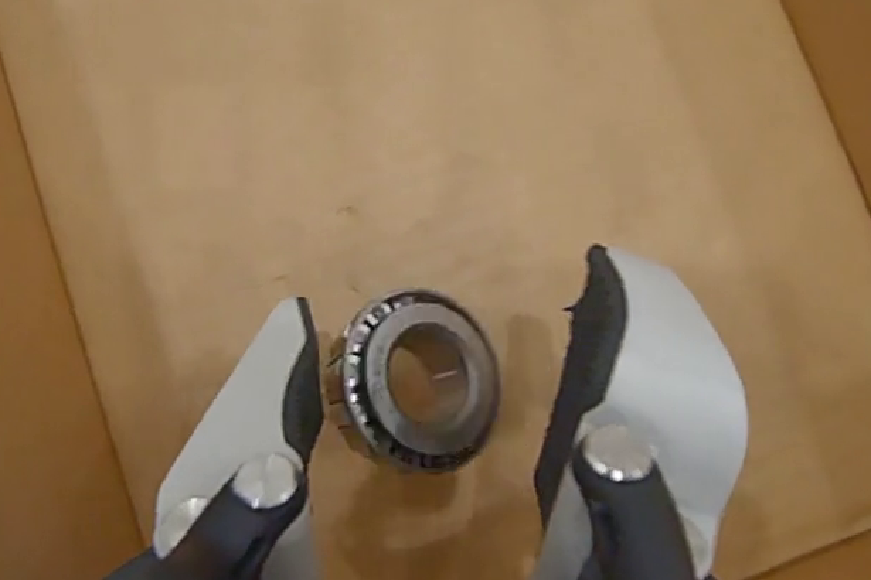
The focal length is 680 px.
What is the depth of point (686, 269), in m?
0.165
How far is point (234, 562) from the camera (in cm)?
7.7
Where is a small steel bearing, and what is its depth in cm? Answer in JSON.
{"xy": [412, 369], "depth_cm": 14.6}
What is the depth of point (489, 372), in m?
0.136
